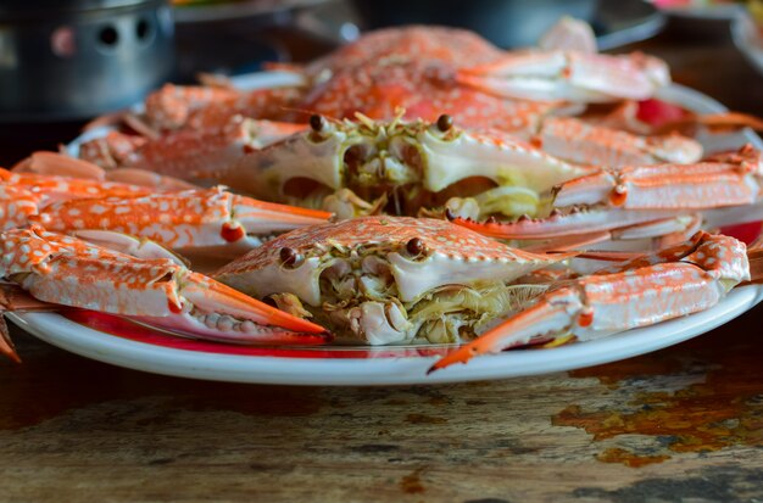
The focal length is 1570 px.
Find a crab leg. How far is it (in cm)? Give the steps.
Location: (624, 297)
Endpoints: (429, 370), (746, 256)
Apparent span = √((746 - 429)² + (370 - 256)²) = 337 px
Physical span ≈ 11.5 cm
Distance = focal length · physical span / apparent span = 1570 · 11.5 / 337 = 53.6 cm
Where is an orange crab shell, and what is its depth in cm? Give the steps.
Location: (400, 249)
Endpoints: (215, 275), (568, 256)
Apparent span = √((568 - 215)² + (275 - 256)²) = 354 px
Physical span ≈ 12.5 cm
Distance = focal length · physical span / apparent span = 1570 · 12.5 / 354 = 55.4 cm
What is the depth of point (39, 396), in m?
0.568
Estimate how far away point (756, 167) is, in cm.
63.4
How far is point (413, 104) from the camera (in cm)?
70.3
